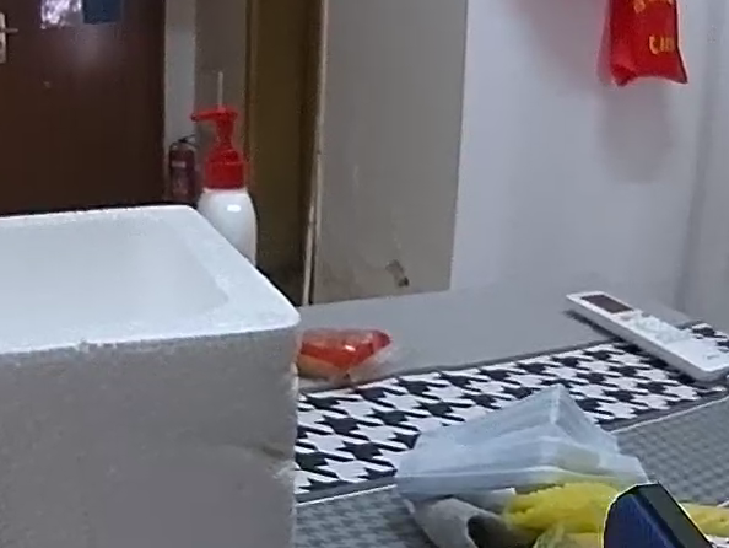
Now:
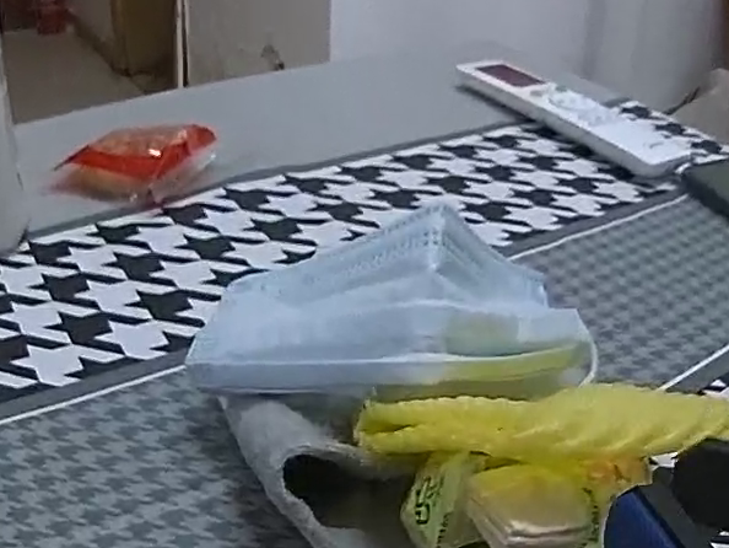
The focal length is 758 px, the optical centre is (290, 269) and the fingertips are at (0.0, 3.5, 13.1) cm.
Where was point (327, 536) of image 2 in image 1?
out of view
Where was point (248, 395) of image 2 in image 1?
[434, 496]
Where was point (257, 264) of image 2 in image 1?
[425, 430]
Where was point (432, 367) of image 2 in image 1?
[550, 473]
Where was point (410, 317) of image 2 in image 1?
[538, 447]
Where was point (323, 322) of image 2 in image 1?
[486, 452]
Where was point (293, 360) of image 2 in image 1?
[468, 472]
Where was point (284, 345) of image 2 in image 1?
[461, 465]
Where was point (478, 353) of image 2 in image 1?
[576, 469]
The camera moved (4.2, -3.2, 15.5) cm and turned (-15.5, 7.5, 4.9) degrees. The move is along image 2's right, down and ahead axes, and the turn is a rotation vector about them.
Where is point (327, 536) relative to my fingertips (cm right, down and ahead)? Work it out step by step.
Same point in image 1: out of view, so can't triangulate
Estimated depth ~ 18.7 cm
Right of the camera ~ 0.9 cm
Down from the camera ~ 6.9 cm
From the fingertips = (right, down, depth) - fingertips = (0.9, 6.9, 18.7) - (0.0, 3.5, 13.1) = (0.9, 3.4, 5.6) cm
Between the fingers? no
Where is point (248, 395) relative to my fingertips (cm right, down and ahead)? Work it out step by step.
Same point in image 1: (434, 496)
Lens distortion: too large to triangulate
Estimated depth ~ 22.9 cm
Right of the camera = (x - centre x) * depth / focal length = (248 - 290) * 22.9 / 758 = -1.3 cm
Down from the camera = (y - centre y) * depth / focal length = (395 - 269) * 22.9 / 758 = 3.8 cm
From the fingertips = (right, down, depth) - fingertips = (-1.3, 3.8, 22.9) - (0.0, 3.5, 13.1) = (-1.3, 0.3, 9.8) cm
Between the fingers? no
